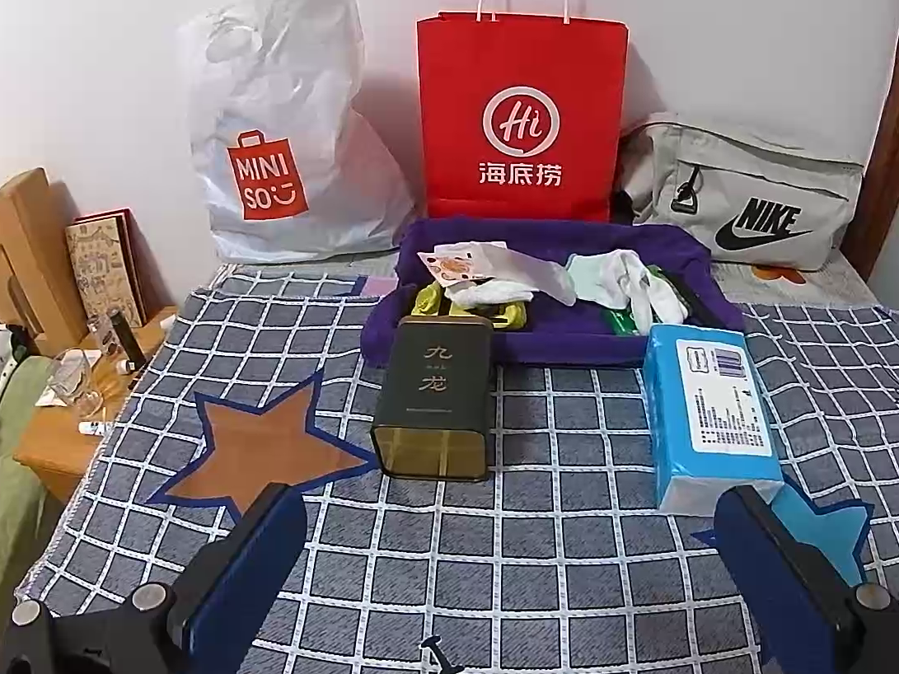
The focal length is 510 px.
(1) Suppose the grey Nike pouch and the orange star were shifted, keeping their distances from the camera, so it looked straight through both. Which would be at the back, the grey Nike pouch or the orange star?
Solution: The grey Nike pouch.
(2) If this photo were flipped top-to-bottom, would the grey Nike pouch appear to the right or left of the orange star?
Solution: Right.
(3) Could the gripper sweep through the whole right half of the photo and hit the white Miniso plastic bag at (279, 129)?
Solution: No.
(4) If the arm must stay on the far side of the orange star from the blue tissue pack, which side of the orange star should it be on, left or right?
Solution: Left.
